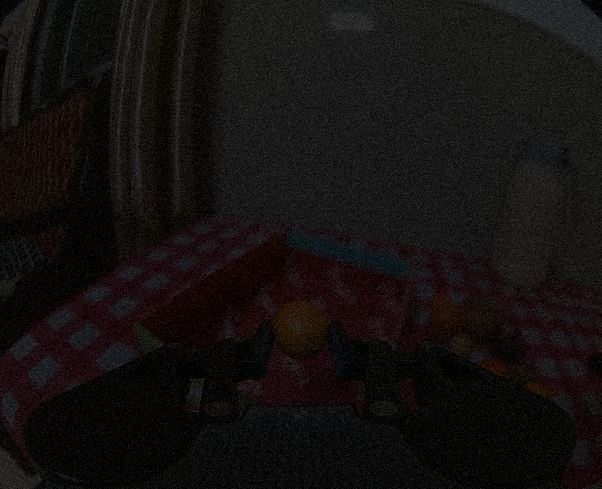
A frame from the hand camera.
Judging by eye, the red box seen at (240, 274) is 11in from the camera.
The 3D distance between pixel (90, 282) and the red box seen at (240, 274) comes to 22in.
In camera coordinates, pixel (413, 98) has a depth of 17in.
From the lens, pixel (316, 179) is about 22in away.
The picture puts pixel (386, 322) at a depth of 12in.
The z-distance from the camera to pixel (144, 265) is 14in.
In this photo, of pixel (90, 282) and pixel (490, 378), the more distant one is pixel (90, 282).
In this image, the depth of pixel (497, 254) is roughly 16in.
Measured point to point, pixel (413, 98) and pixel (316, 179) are 10in apart.
